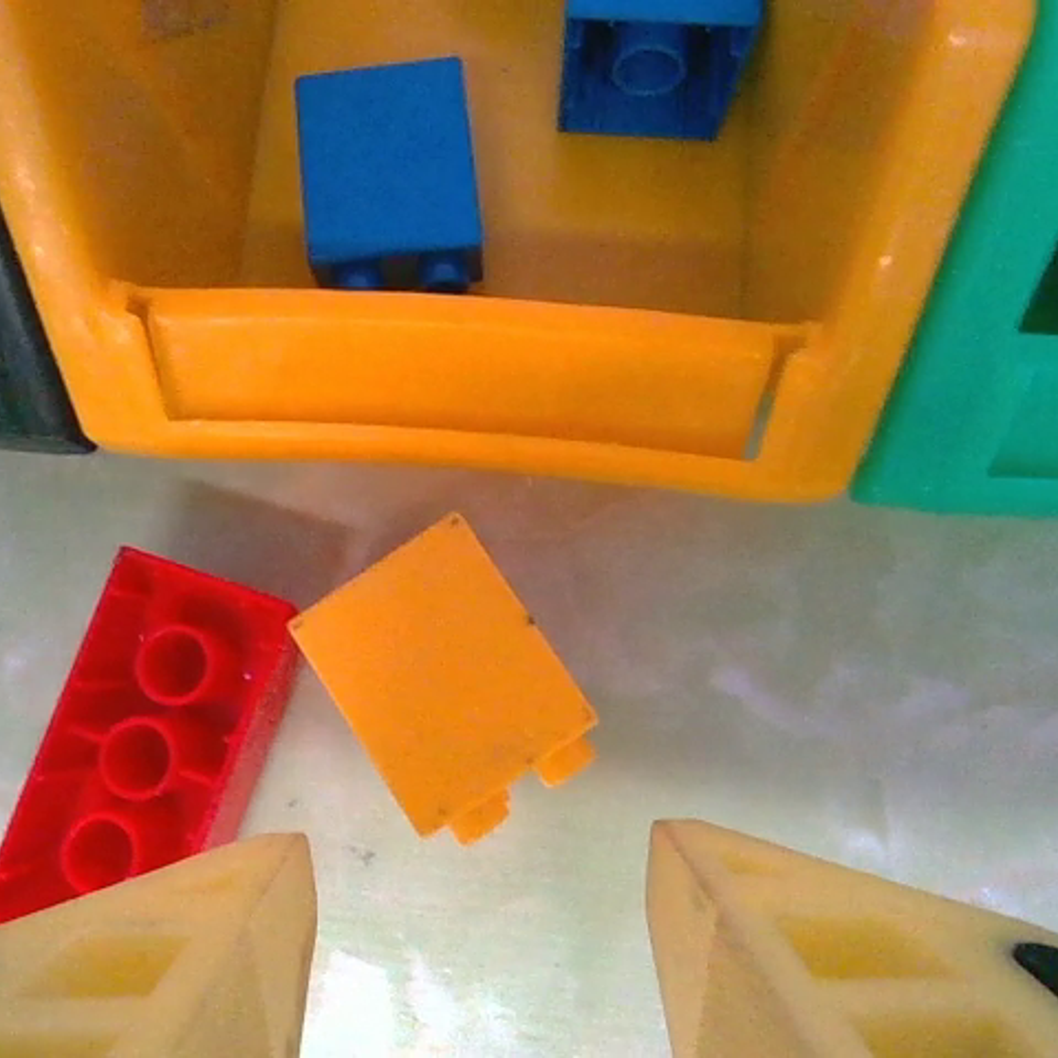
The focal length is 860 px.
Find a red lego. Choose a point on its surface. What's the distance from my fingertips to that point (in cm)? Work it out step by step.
Where the fingertips would meet: pixel (480, 866), depth ~ 9.3 cm
Red lego: pixel (162, 728), depth ~ 14.0 cm
Ahead = object depth - fingertip depth = 14.0 - 9.3 = 4.7 cm
Right of the fingertips ~ -5.1 cm
Down from the fingertips ~ -0.4 cm
Distance = sqrt(ahead**2 + right**2 + down**2) = sqrt(4.7**2 + (-5.1)**2 + (-0.4)**2) = 6.9 cm
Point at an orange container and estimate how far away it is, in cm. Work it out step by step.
Location: (754, 329)
Opposite edges: (18, 250), (940, 250)
Size in pixels = 940 - 18 = 922 px
Real size ~ 11.9 cm
Depth = focal length * real size / size in pixels = 860 * 11.9 / 922 = 11.1 cm
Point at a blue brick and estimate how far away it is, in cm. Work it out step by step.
Location: (382, 131)
Opposite edges: (302, 186), (475, 172)
Size in pixels = sqrt((475 - 302)**2 + (186 - 172)**2) = 174 px
Real size ~ 3.1 cm
Depth = focal length * real size / size in pixels = 860 * 3.1 / 174 = 15.3 cm
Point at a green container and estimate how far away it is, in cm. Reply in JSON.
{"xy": [1023, 408], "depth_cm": 11.7}
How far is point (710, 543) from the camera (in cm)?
16.0
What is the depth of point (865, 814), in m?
0.151
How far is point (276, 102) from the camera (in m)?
0.175
